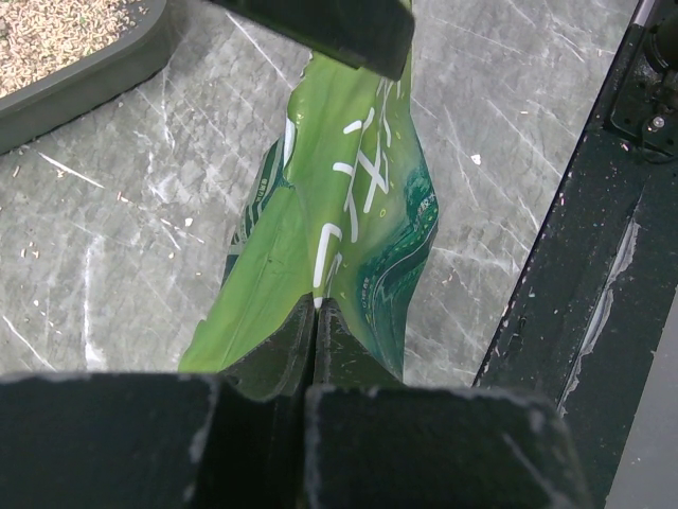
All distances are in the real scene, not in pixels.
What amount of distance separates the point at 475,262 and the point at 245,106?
0.763ft

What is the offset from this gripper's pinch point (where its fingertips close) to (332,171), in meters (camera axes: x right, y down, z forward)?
(0.004, -0.047, -0.009)

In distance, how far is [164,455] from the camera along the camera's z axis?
0.099ft

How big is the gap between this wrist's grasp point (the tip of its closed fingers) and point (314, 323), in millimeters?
33

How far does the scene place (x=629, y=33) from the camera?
0.385m

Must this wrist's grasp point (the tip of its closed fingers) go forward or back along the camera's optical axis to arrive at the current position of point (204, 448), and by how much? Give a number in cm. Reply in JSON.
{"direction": "back", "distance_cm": 11.5}

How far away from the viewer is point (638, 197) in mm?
349

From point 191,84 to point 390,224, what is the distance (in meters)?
0.265

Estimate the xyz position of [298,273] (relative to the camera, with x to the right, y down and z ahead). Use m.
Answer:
(-0.016, 0.006, 0.170)

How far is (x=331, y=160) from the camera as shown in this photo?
0.142 metres

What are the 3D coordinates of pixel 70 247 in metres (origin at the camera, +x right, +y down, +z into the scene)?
(-0.209, -0.007, 0.322)

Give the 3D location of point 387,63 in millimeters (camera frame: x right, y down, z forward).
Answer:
(14, -55, 116)

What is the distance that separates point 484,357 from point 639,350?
0.123m

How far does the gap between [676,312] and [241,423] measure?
0.402 m

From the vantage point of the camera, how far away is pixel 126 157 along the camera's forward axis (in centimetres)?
33.9

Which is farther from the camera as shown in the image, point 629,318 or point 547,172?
point 547,172

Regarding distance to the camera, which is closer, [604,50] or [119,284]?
[119,284]

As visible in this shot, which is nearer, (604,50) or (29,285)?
(29,285)

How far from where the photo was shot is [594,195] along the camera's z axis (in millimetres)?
349

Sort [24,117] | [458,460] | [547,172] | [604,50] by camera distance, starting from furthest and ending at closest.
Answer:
[604,50] > [547,172] > [24,117] > [458,460]

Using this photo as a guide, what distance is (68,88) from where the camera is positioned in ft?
0.981

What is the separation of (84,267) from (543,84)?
42.0cm

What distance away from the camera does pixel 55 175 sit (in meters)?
0.334

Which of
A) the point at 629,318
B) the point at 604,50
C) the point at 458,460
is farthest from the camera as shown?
the point at 604,50

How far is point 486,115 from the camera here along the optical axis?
1.187 feet

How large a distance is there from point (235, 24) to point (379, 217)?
295mm

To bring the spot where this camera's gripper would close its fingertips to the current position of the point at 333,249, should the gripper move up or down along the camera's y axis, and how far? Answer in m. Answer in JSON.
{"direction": "up", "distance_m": 0.020}
